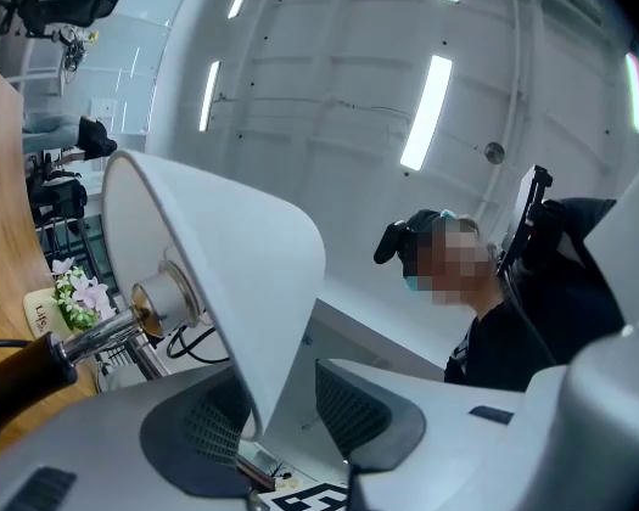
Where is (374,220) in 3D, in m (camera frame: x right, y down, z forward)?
(0.728, -0.461, 2.424)

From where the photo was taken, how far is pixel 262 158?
110.57 inches

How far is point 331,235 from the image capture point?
8.918 ft

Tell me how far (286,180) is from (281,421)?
5.558m

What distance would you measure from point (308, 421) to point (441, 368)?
3.902 m

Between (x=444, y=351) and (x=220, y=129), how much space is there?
177.61 inches

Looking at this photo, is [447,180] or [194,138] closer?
[447,180]

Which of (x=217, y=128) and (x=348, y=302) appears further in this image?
(x=217, y=128)

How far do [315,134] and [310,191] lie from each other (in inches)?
32.85

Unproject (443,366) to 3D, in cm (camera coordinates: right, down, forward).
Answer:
(108.4, 91.0, 127.9)

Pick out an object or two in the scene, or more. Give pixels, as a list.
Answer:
- ceiling (318,68)

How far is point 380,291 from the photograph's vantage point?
6.601 ft

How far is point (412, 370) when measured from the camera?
4.484 feet

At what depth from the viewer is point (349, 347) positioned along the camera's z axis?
2453 millimetres

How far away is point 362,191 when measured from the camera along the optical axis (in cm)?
240.1

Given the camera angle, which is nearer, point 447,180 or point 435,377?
point 435,377

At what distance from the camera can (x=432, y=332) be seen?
5.439 feet

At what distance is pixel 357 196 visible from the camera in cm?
243.7
